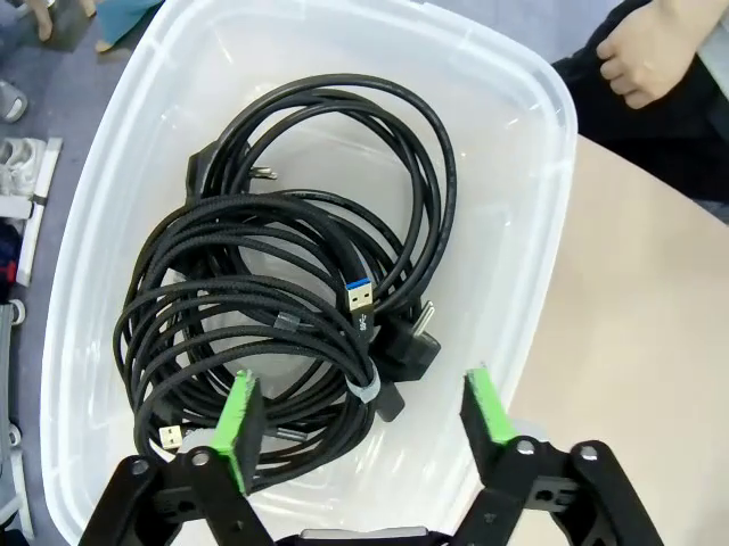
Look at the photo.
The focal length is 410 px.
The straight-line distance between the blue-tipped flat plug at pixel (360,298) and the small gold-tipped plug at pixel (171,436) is 13 centimeters.
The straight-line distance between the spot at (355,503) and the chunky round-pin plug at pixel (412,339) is 16 centimeters.
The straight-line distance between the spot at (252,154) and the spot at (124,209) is 7 centimeters.
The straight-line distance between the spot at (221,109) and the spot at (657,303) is 38 centimeters.
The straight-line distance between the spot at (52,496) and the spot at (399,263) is 24 centimeters.
